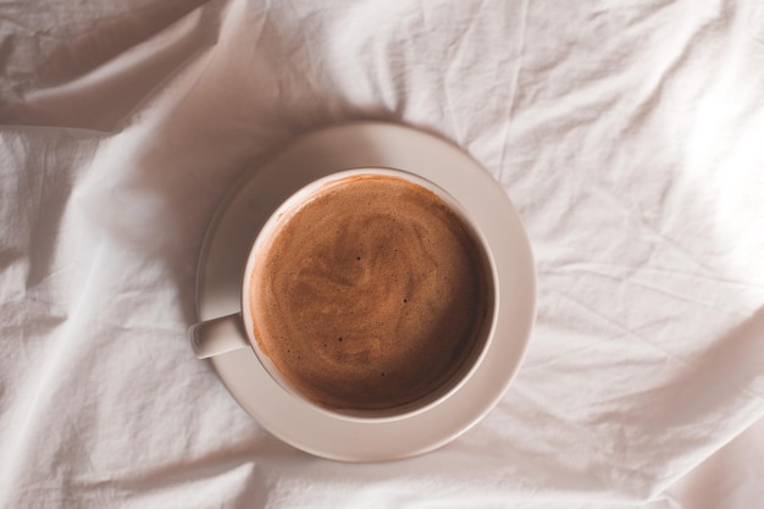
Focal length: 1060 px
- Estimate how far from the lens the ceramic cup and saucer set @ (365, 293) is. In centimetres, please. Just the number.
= 45.5
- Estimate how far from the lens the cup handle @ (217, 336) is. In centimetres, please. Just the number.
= 43.4
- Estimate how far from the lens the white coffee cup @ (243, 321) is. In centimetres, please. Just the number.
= 43.3
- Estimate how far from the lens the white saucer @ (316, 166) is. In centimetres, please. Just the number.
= 46.6
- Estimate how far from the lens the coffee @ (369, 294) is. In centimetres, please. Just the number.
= 45.5
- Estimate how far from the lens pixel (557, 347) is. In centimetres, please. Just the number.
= 49.9
